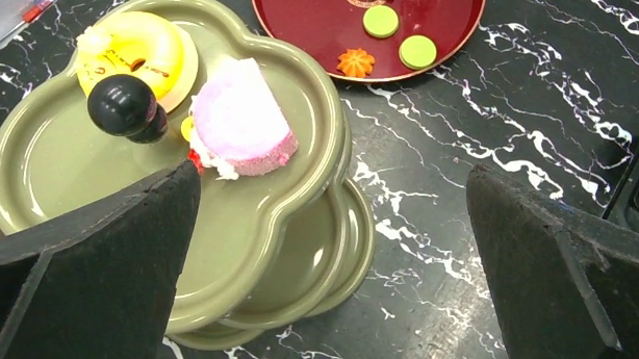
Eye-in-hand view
If a divider is placed between the black knob near <127, 113> and the pink swirl pastry near <244, 143>, on which side of it in the image does the pink swirl pastry near <244, 143> end up, left or right?
Answer: right
In image coordinates where x increases rightward, what sign, negative or positive, does the horizontal displacement from the black knob near <127, 113> to the pink swirl pastry near <244, 143> have?
Answer: positive
